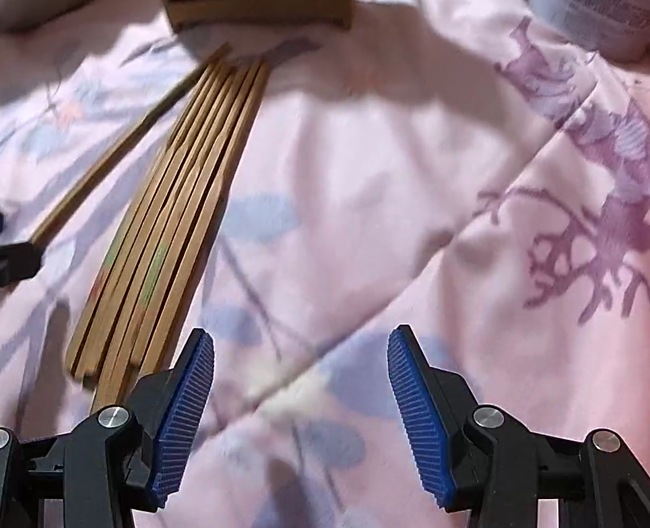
Which is farther out, pixel (93, 297) or pixel (129, 149)?
(A) pixel (129, 149)
(B) pixel (93, 297)
Answer:
A
Which is farther out, pixel (417, 496) or pixel (520, 328)?
(A) pixel (417, 496)
(B) pixel (520, 328)
Answer:
B
Which is farther out, pixel (420, 500) or pixel (458, 489)?
(A) pixel (420, 500)
(B) pixel (458, 489)
Answer:
A
Tell me how far into the scene pixel (456, 304) sits, measured from the camera.
(A) 35.9 centimetres
(B) 16.7 centimetres
Answer:
B
Pixel (456, 304) is how far from pixel (458, 489)?
(A) 10.7 centimetres
(B) 2.1 centimetres
(C) 6.2 centimetres
(D) 3.6 centimetres
Answer:
A
Tell me the distance between pixel (93, 297) and pixel (420, 500).
(A) 8.7 centimetres
(B) 16.3 centimetres
(C) 4.7 centimetres
(D) 2.5 centimetres
Answer:
B
